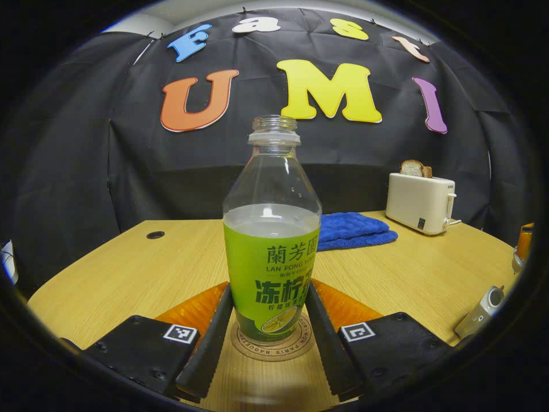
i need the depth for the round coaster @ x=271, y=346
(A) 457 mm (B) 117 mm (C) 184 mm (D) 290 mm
B
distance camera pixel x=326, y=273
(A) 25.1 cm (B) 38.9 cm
A
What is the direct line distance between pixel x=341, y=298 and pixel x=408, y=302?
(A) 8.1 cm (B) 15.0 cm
B
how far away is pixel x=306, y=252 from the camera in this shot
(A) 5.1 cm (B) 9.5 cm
B
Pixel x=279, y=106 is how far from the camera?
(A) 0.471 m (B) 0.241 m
A
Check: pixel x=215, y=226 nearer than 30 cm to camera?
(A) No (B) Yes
A
